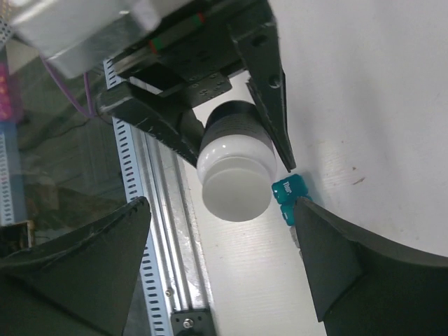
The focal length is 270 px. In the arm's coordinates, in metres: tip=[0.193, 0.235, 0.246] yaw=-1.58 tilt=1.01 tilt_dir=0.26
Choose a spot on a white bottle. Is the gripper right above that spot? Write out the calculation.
White bottle: pixel (236, 162)
Spot straight below the gripper: (229, 201)
Gap right in the image: about 0.009 m
Gap up in the image: about 0.021 m
Image right, in the arm's axes = (cos(yaw), sin(yaw)) = (cos(-1.58), sin(-1.58)) = (-0.009, -1.000)
Image up, in the arm's axes = (-sin(yaw), cos(yaw)) = (1.000, -0.009)
Move = gap right * image right + gap up * image up = 0.009 * (-0.009, -1.000) + 0.021 * (1.000, -0.009) = (0.021, -0.009) m
Goal = tip + move = (0.193, 0.235) + (0.021, -0.009) = (0.214, 0.226) m
Distance to move = sqrt(0.021^2 + (-0.009)^2) = 0.023 m
Lined up (within 0.02 m)? 0.023 >= 0.02, so no
